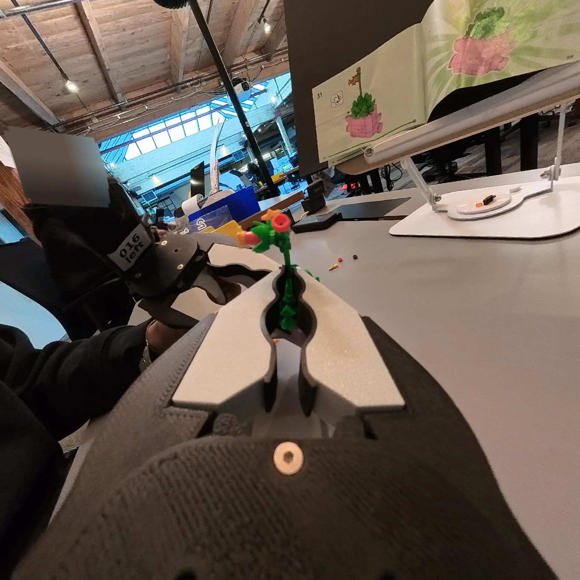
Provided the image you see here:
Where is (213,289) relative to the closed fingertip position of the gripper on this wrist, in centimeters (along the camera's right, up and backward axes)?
(-7.6, -1.4, -8.9)

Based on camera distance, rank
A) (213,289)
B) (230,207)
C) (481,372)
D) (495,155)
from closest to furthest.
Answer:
1. (481,372)
2. (213,289)
3. (230,207)
4. (495,155)

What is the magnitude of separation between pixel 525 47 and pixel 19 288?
1.45 metres

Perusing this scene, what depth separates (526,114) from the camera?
0.23 meters

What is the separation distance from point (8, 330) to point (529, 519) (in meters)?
0.55

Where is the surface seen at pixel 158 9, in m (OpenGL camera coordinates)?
(-1.849, 3.955, -3.428)

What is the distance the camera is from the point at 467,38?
219mm

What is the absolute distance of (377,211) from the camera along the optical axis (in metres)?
0.56

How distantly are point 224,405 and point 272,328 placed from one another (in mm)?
47

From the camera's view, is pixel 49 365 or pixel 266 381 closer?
pixel 266 381

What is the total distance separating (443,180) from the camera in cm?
190.3

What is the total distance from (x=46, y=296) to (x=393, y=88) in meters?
1.37

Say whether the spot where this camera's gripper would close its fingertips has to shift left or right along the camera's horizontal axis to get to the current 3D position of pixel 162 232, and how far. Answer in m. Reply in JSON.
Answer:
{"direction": "left", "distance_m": 0.393}

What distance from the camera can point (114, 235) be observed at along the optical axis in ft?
0.62

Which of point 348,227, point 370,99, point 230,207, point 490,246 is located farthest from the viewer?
point 230,207

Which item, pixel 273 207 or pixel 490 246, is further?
pixel 273 207

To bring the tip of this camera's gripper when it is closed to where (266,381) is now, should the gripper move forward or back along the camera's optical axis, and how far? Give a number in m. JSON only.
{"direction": "back", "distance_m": 0.083}

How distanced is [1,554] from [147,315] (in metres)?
0.48

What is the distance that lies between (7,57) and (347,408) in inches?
219.88

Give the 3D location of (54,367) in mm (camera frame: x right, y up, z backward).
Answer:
(-307, -100, -317)

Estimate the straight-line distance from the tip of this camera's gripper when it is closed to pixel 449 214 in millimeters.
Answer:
345

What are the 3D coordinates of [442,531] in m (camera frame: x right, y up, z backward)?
(0.026, -0.041, -0.041)

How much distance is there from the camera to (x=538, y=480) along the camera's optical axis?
0.375ft

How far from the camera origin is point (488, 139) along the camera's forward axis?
1.58 meters

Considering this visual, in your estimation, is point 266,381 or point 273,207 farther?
point 273,207

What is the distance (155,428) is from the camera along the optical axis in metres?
0.06

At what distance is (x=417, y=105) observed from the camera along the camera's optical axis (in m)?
0.27
